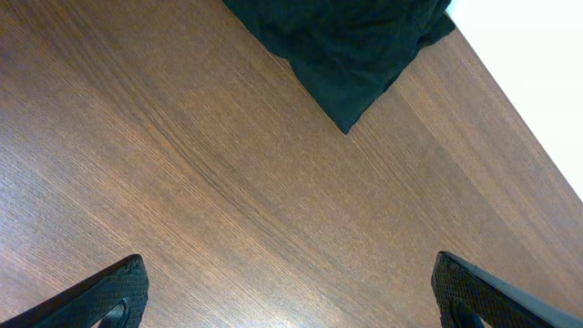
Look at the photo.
Input: Give me the depth of the surface at (510, 23). No need to be exact. Answer in a sentence.
Output: I'd estimate 39 cm.
Input: what is distance of the surface at (131, 144) to the camera
No need to be exact. Answer in a sentence.
Output: The camera is 33 cm from the surface at (131, 144).
Input: Tell me the distance between the camera and the surface at (394, 153). No need to be exact. Tell me briefly.
Output: Looks like 42 cm.
Input: What's the camera depth reading for the surface at (352, 146)? No need to be exact. Tell me briefly.
Output: Roughly 40 cm from the viewpoint.
Input: I'd like to know which is nearer the camera: the surface at (228, 219) or the surface at (462, 88). Answer in a sentence.
Output: It's the surface at (228, 219).
Input: Report the depth value at the surface at (384, 190). No need to be exact. Tell me briefly.
Output: Estimated at 42 cm.
